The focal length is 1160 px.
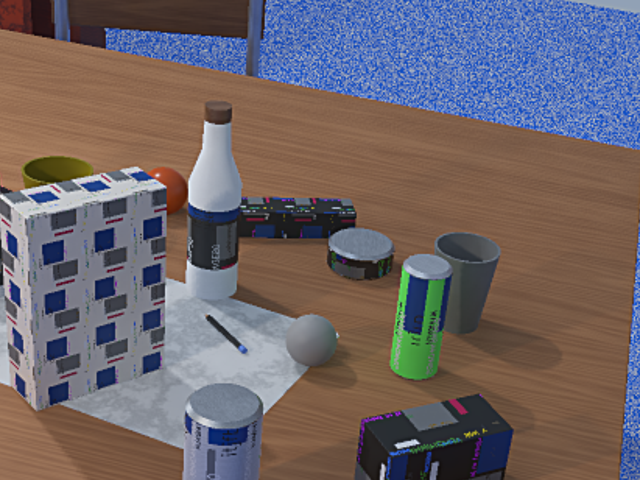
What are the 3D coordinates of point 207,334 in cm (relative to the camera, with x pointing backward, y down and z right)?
(-131.5, 10.6, -12.6)

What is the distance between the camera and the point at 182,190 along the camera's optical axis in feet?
5.09

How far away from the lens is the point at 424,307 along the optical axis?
1216 millimetres

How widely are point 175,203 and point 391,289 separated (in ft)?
1.03

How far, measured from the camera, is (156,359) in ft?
4.05

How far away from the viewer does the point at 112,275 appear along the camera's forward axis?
1.15 meters

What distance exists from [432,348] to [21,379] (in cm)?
42.3

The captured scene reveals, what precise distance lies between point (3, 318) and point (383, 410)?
1.432 ft

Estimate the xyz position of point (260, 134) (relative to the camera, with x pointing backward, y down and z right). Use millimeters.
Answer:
(-1858, -165, -92)

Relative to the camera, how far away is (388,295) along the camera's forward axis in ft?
4.69

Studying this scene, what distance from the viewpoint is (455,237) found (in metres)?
1.37

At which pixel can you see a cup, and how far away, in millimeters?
(467, 276), 1314 millimeters

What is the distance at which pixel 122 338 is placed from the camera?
1.19 meters

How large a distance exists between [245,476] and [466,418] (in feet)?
0.73

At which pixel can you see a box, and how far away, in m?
(295, 217), 1.532 m

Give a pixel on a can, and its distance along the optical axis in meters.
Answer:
[221,457], 0.976 meters

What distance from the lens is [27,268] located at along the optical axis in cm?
109.3
